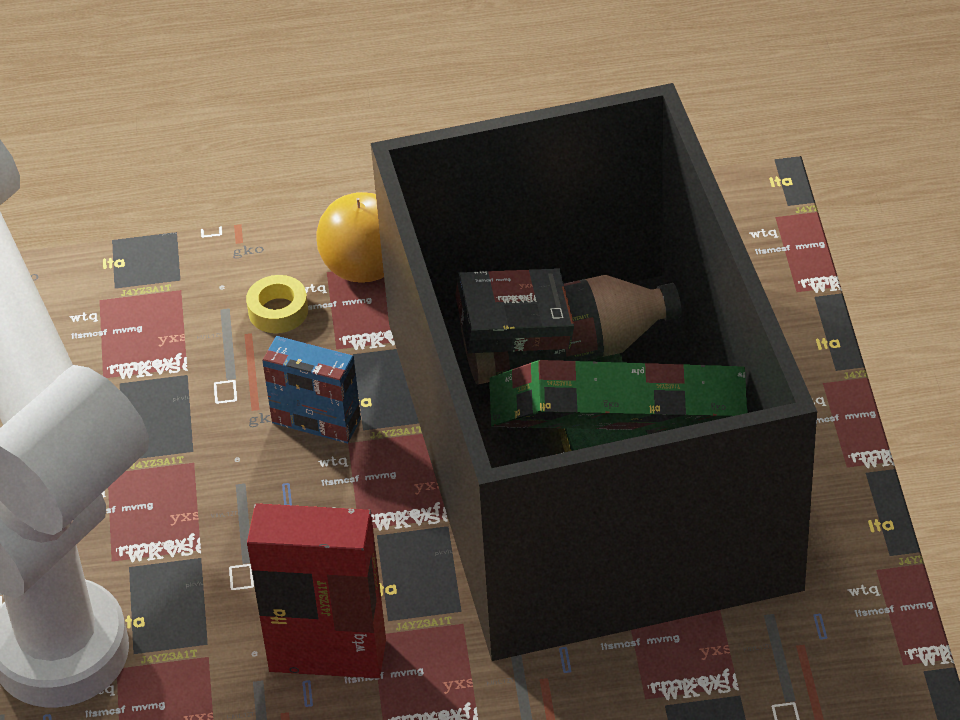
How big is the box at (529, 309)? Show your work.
True span ≈ 9.0 cm
Edge pixels: (459, 313), (569, 308)
Span in pixels = √((569 − 459)² + (313 − 308)²) = 110 px
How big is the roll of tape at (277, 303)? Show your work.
True span ≈ 5.1 cm
Edge pixels: (248, 308), (306, 300)
Span in pixels = √((306 − 248)² + (308 − 300)²) = 59 px
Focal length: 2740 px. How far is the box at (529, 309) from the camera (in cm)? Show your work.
Distance = focal length × true span / span in pixels = 2740 × 9.0 / 110 = 224.2 cm
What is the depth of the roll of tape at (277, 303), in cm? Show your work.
Distance = focal length × true span / span in pixels = 2740 × 5.1 / 59 = 236.8 cm
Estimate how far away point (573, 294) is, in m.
2.29
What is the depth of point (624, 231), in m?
2.39
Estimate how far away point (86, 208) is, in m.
3.80
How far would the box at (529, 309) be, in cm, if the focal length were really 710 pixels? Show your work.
Distance = focal length × true span / span in pixels = 710 × 9.0 / 110 = 58.1 cm
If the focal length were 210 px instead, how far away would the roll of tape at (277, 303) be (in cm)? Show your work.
Distance = focal length × true span / span in pixels = 210 × 5.1 / 59 = 18.2 cm
